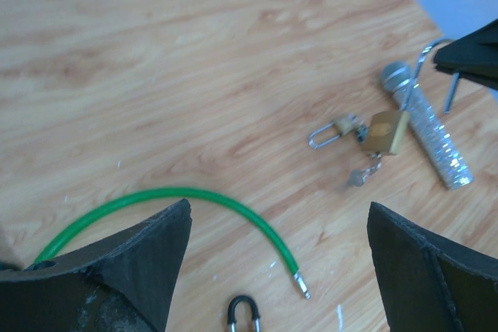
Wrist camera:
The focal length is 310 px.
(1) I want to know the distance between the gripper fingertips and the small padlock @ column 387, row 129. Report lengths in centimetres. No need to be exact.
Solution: About 30 cm straight-line.
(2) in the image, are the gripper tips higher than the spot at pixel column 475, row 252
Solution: Yes.
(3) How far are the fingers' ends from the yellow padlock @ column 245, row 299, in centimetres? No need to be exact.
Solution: Looks like 23 cm.
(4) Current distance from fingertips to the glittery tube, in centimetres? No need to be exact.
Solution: Looks like 42 cm.
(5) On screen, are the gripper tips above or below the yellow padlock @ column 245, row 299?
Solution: The gripper tips appear above the yellow padlock @ column 245, row 299 in the frame.
